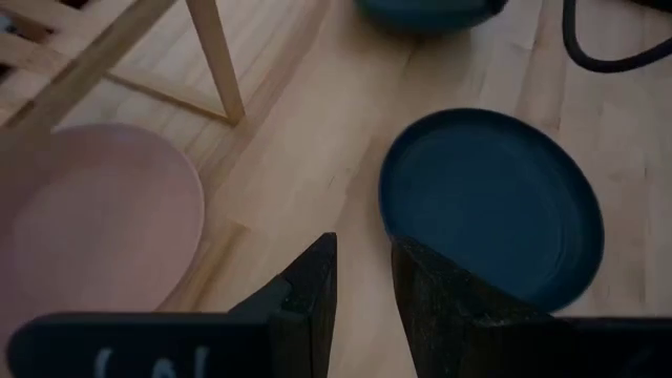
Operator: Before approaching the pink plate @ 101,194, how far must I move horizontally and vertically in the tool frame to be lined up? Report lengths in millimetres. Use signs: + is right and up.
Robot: [-223, -50]
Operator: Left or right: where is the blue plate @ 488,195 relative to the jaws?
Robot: right
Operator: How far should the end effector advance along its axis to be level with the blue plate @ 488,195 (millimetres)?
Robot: 205
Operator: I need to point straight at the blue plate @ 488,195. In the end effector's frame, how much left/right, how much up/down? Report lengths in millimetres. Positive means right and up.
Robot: [132, -57]
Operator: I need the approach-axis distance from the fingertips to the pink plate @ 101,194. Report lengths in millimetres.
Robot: 186
